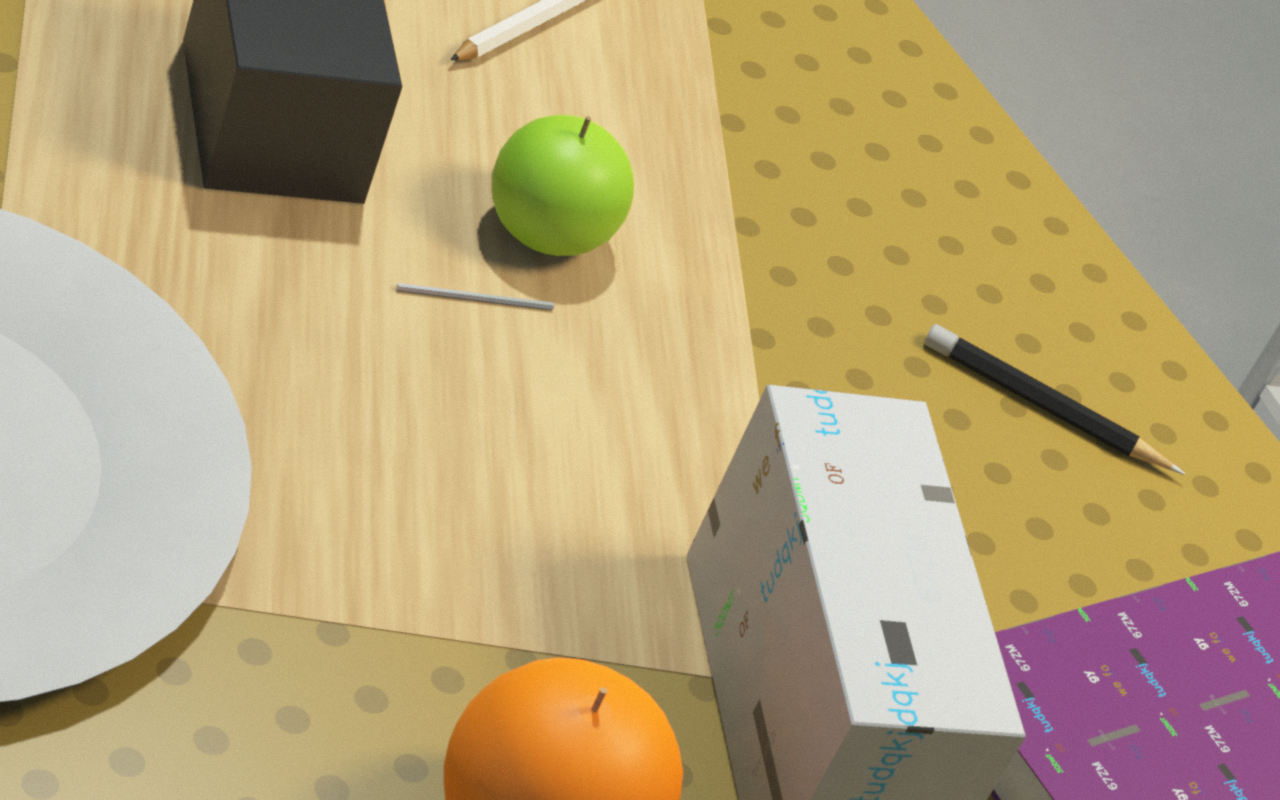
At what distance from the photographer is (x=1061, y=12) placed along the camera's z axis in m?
3.069

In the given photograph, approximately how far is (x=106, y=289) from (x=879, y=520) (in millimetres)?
315

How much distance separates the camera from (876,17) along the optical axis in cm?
148.0

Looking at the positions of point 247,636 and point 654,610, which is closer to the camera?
point 247,636

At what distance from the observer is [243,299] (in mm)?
1204

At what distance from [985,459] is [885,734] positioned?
0.281 meters

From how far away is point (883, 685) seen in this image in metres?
1.024

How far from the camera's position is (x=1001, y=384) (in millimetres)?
1308

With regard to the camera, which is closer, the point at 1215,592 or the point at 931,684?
the point at 931,684

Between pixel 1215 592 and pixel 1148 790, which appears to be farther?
pixel 1215 592

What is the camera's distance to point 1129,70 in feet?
9.950

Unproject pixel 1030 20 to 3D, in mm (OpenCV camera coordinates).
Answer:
(393, -381, 3042)

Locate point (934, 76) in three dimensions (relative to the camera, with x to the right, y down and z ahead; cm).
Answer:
(14.2, -15.6, 145.9)

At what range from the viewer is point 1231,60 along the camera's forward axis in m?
3.103

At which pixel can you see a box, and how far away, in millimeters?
(291, 94), 1214 millimeters

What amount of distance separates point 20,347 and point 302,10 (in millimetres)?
193

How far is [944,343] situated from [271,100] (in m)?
0.310

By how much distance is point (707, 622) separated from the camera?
114.9 cm
